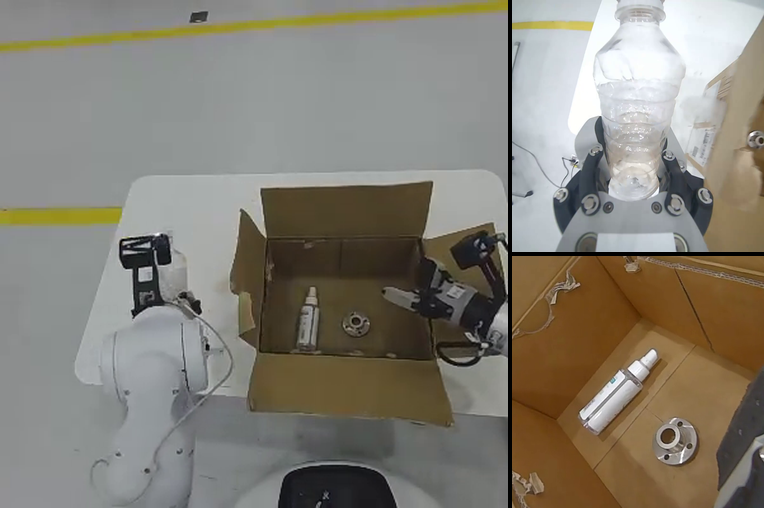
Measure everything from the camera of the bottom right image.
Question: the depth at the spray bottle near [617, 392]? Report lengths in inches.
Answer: roughly 13.6 in

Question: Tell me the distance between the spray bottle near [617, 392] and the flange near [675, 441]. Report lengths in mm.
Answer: roughly 98 mm

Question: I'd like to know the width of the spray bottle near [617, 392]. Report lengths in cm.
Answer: roughly 3.9 cm

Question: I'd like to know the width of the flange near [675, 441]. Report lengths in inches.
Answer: roughly 2.0 in

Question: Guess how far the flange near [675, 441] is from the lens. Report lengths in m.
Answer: roughly 0.291 m

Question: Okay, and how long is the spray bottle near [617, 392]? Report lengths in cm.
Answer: roughly 13.8 cm

